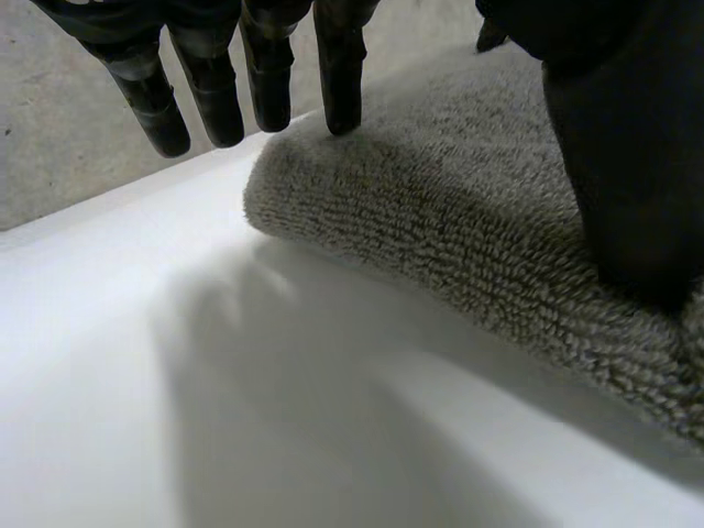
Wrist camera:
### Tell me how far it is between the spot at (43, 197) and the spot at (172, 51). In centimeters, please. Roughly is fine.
Looks like 24 cm.

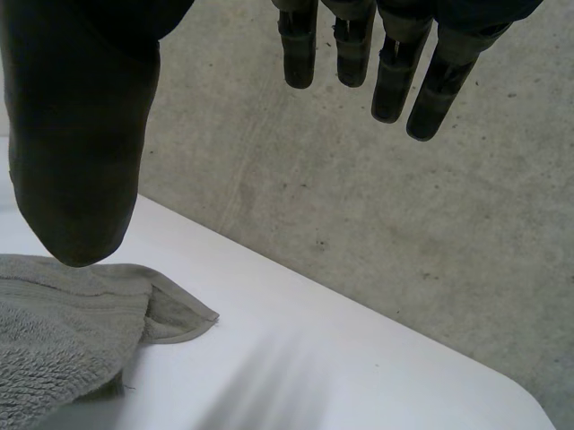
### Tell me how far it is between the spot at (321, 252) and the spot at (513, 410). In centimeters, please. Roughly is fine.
Looks like 39 cm.

